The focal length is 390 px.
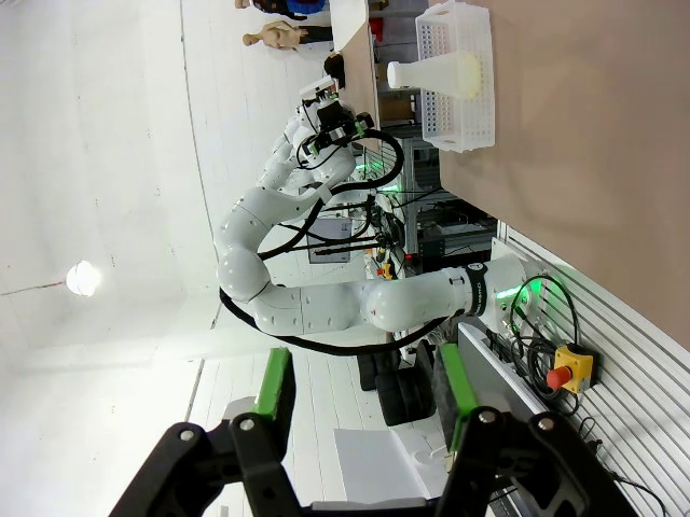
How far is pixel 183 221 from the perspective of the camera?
12.944 feet

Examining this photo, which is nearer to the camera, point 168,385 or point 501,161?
point 501,161

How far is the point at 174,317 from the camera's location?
3.897 m

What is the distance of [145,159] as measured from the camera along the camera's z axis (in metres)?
3.606

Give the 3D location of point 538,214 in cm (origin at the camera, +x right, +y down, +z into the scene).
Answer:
(31.1, -7.9, 58.1)

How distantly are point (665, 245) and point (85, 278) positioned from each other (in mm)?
4595

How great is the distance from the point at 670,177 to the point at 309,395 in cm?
287.9

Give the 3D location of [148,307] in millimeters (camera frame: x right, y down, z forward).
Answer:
(-2276, 506, 4057)

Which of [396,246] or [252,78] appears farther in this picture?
[252,78]

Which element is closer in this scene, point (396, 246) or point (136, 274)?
point (396, 246)

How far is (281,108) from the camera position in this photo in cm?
370.2

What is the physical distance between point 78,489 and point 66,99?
12.204 ft

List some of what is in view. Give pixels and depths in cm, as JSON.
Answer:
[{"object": "flask", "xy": [437, 73], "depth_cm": 64.1}]

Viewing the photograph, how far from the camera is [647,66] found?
292 mm

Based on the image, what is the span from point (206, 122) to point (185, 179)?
0.634 metres

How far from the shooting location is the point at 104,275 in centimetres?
394.6

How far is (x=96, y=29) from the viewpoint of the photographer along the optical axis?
2.947m

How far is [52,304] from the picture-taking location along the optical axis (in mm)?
3965
